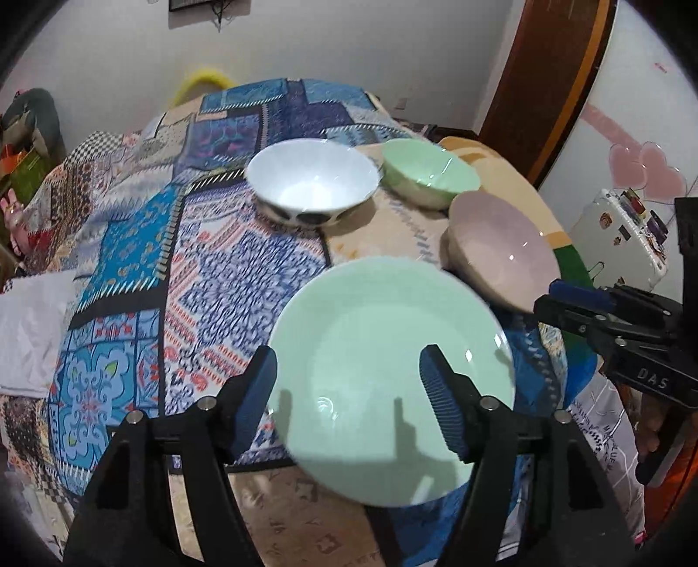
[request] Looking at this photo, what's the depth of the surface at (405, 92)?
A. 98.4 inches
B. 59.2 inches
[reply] B
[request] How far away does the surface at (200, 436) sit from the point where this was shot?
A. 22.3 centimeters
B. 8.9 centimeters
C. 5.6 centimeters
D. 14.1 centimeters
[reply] C
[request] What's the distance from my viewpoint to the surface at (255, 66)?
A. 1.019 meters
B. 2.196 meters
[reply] A
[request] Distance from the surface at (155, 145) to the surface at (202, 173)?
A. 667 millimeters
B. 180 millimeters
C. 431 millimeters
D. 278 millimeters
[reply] D
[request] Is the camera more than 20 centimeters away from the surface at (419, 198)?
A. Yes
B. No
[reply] A
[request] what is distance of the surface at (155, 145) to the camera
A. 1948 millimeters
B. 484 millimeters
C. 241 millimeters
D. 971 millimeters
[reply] B
